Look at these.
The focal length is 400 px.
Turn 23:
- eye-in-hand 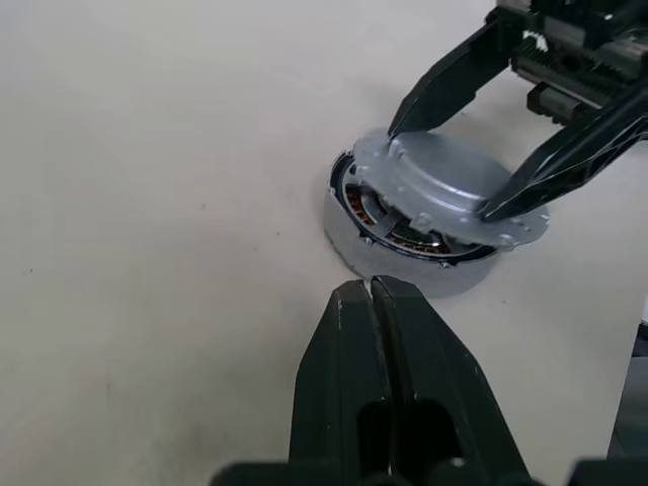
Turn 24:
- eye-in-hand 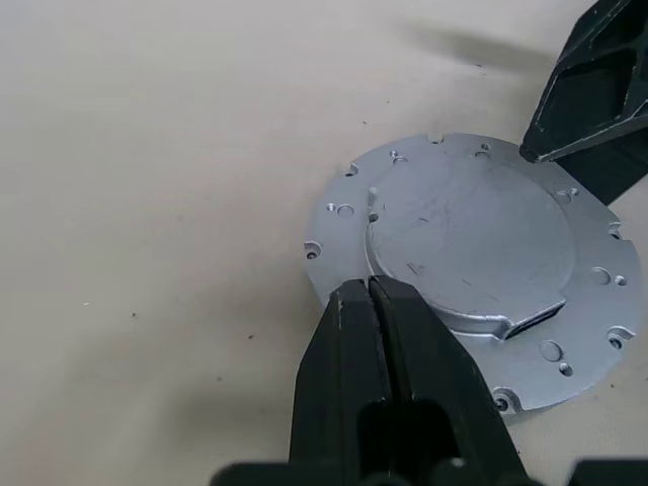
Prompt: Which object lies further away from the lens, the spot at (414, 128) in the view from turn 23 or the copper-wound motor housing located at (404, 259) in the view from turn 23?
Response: The spot at (414, 128) in the view from turn 23 is farther.

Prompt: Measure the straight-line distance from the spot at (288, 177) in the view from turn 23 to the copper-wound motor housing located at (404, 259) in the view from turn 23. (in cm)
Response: Looks like 8.1 centimeters.

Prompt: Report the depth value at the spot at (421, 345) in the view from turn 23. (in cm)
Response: It's 6.7 centimeters away.

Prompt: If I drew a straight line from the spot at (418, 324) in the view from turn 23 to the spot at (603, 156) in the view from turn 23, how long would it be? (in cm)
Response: Estimated: 11.4 centimeters.

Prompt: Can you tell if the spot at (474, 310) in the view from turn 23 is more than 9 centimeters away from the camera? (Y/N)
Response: Y

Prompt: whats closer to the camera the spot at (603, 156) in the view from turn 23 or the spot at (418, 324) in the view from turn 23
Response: Pretty sure it's the spot at (418, 324) in the view from turn 23.

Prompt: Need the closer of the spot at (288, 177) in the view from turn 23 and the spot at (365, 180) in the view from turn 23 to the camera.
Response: The closer one is the spot at (365, 180) in the view from turn 23.

